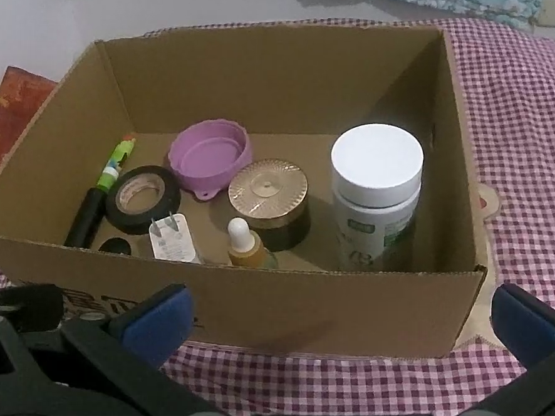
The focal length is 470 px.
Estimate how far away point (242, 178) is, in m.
0.329
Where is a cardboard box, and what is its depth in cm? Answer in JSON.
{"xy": [297, 84], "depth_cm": 38.7}
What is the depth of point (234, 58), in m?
0.373
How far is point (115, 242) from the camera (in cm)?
33.2
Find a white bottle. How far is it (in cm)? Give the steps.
Position in the image: (377, 160)
Opposite edges: (332, 197), (418, 197)
Size in pixels = 418 - 332 = 86 px
True size ~ 4.7 cm
Depth = focal length * true size / size in pixels = 470 * 4.7 / 86 = 25.7 cm
